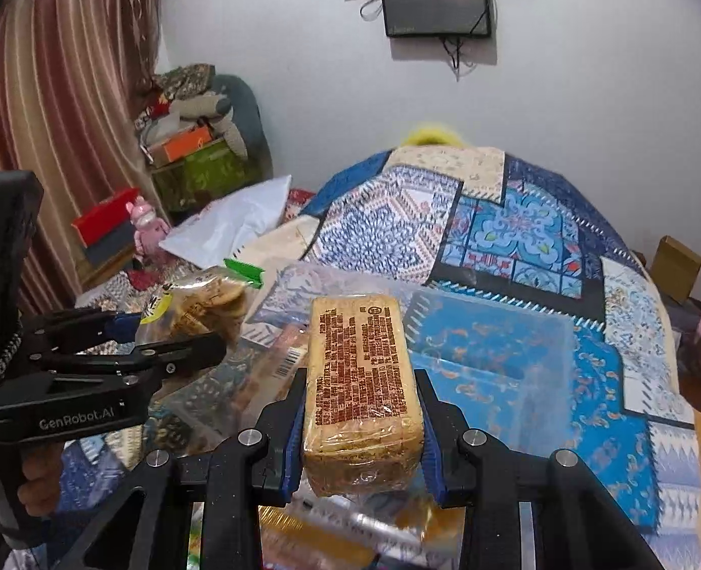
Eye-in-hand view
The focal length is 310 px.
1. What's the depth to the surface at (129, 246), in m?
0.915 m
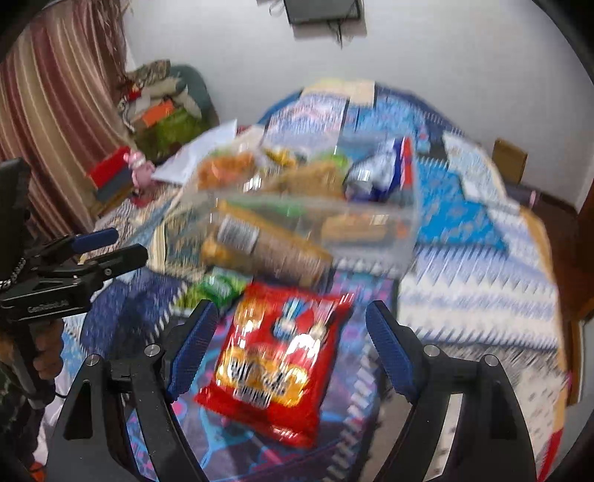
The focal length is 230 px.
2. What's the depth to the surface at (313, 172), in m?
0.211 m
